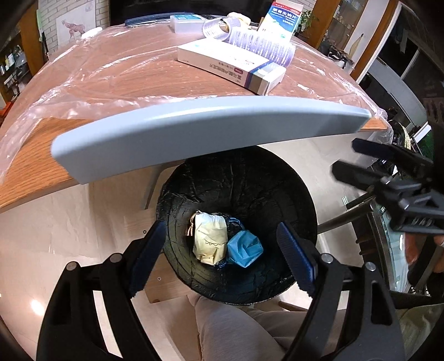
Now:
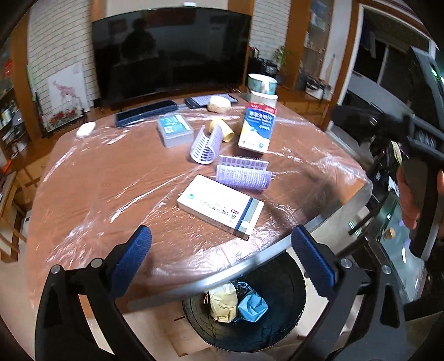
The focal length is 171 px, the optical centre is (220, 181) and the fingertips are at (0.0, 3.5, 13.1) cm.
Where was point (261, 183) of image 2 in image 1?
[282, 57]
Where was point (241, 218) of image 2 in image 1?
[257, 67]
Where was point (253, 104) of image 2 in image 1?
[277, 3]
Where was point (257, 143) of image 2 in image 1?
[278, 33]
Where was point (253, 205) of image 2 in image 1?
[273, 65]
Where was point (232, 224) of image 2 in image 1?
[245, 68]
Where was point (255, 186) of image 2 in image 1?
[275, 59]
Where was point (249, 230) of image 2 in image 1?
[269, 77]
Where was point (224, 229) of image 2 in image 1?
[233, 79]
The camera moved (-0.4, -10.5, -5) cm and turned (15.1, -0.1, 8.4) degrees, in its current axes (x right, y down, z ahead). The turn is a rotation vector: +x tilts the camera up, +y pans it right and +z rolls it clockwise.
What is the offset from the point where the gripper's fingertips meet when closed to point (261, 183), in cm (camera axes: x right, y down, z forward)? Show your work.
Match in image 1: (282, 57)
Lens distortion: too large to triangulate
Depth by eye ~ 21.6 cm
Right of the camera = (x - centre x) * depth / focal length = (261 - 220) * 21.6 / 171 = 5.2 cm
Down from the camera = (y - centre y) * depth / focal length = (183 - 181) * 21.6 / 171 = 0.3 cm
Offset = (right, down, depth) - fingertips = (5.2, 0.3, 21.6) - (0.0, 3.5, 13.1) = (5.2, -3.2, 8.5) cm
Between the fingers? no
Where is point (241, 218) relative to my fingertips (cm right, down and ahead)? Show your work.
Match in image 1: (257, 67)
Lens distortion: too large to triangulate
Depth by eye ~ 18.7 cm
Right of the camera = (x - centre x) * depth / focal length = (241 - 220) * 18.7 / 171 = 2.3 cm
Down from the camera = (y - centre y) * depth / focal length = (218 - 181) * 18.7 / 171 = 4.0 cm
Offset = (right, down, depth) - fingertips = (2.3, 4.0, 18.7) - (0.0, 3.5, 13.1) = (2.3, 0.5, 5.6) cm
Between the fingers? no
